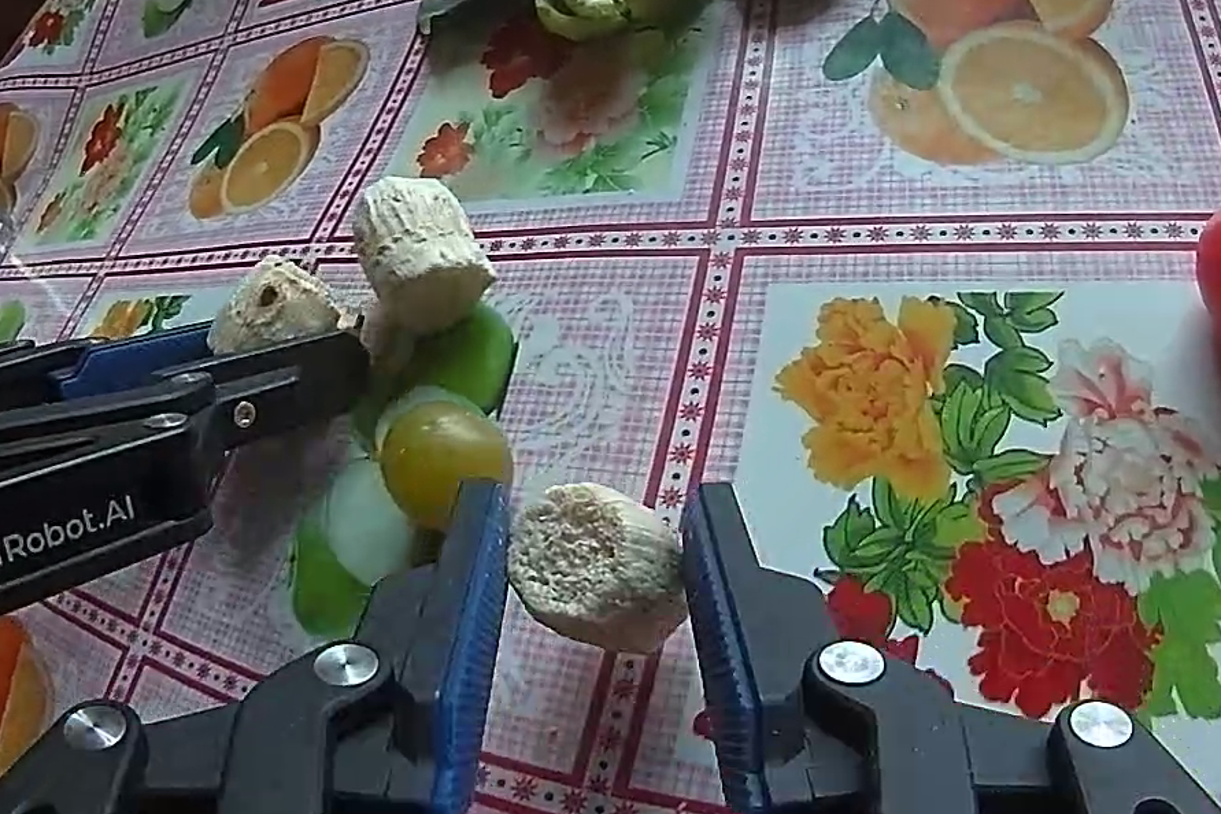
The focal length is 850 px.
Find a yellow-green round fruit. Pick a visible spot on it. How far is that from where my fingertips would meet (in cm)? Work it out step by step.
Where the fingertips would meet: pixel (595, 518), depth: about 12.9 cm
Yellow-green round fruit: pixel (441, 447), depth: about 15.6 cm
Ahead = object depth - fingertip depth = 15.6 - 12.9 = 2.7 cm
Right of the fingertips: about -2.9 cm
Down from the fingertips: about -0.6 cm
Total distance = sqrt(ahead^2 + right^2 + down^2) = sqrt(2.7^2 + (-2.9)^2 + (-0.6)^2) = 4.0 cm
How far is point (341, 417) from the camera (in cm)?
20.0
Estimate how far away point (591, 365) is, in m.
0.183
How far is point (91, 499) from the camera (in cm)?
9.7
